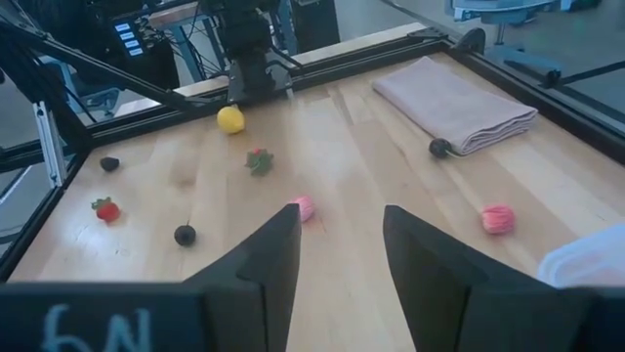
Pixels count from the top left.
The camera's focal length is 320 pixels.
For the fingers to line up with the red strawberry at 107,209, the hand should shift 293 millimeters to the left.
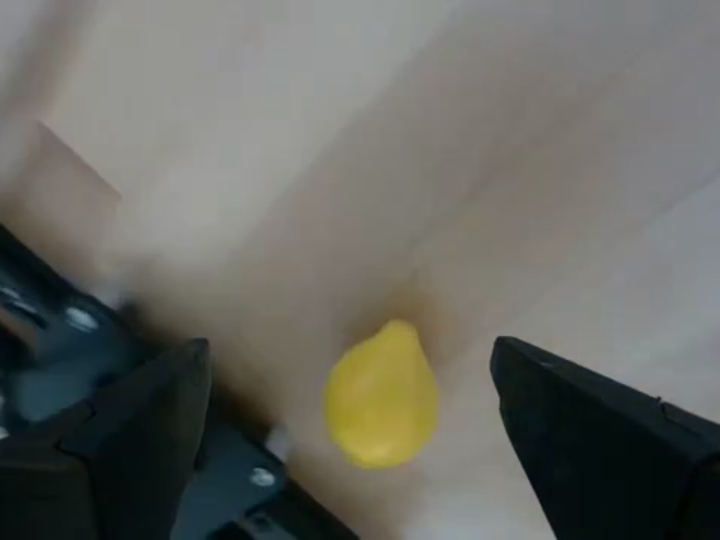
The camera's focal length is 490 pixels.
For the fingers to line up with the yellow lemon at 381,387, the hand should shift 20 millimeters to the right.
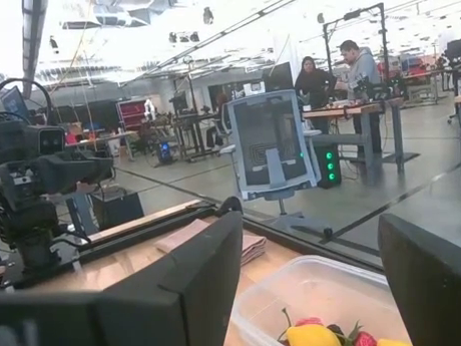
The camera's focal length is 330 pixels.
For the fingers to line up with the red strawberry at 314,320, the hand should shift 26 millimeters to the right.
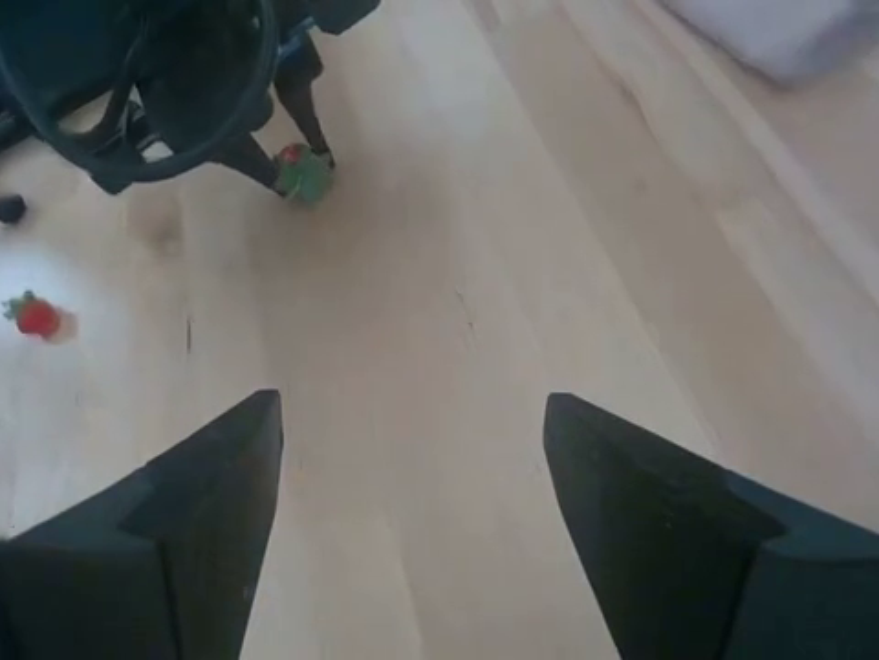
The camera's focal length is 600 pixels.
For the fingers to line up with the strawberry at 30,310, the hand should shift 246 millimeters to the left.
